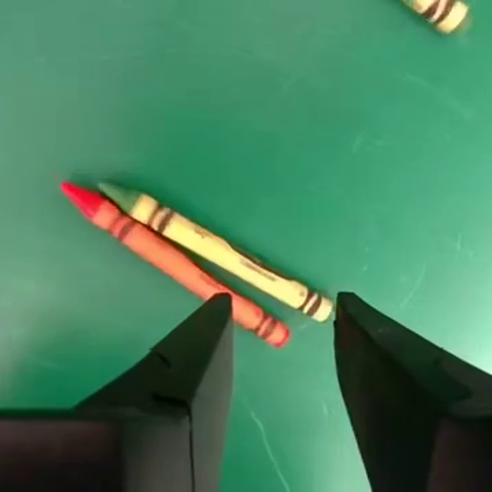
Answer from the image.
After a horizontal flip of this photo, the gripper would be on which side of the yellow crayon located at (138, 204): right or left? left
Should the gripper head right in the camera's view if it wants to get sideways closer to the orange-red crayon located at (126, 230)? no
